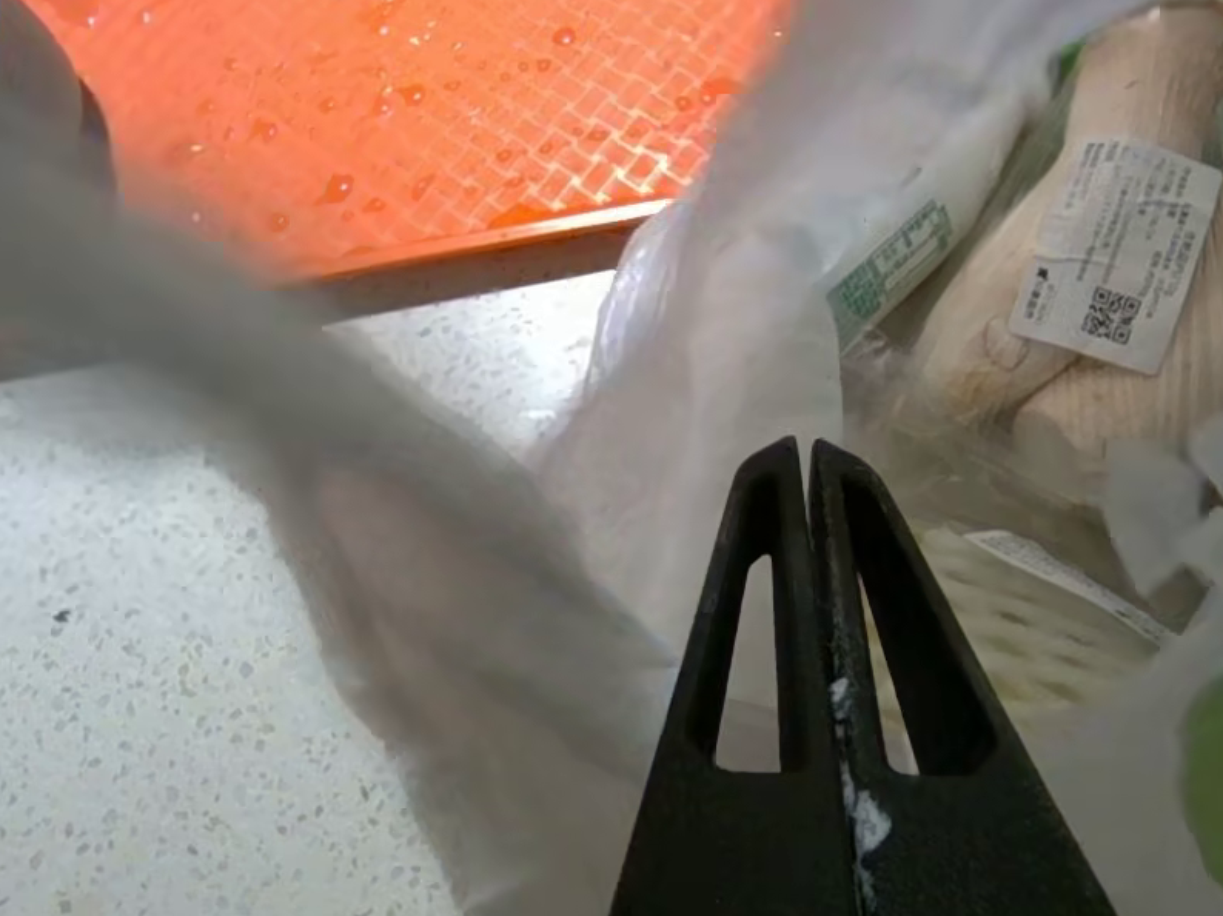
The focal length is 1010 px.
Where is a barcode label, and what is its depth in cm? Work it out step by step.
Position in the image: (1123, 233)
Endpoints: (1041, 227), (1194, 272)
Apparent size = sqrt((1194 - 1041)**2 + (272 - 227)**2) = 159 px
Physical size ~ 4.1 cm
Distance = focal length * physical size / apparent size = 1010 * 4.1 / 159 = 26.0 cm
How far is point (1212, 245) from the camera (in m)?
0.265
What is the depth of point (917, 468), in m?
0.271
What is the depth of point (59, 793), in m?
0.308
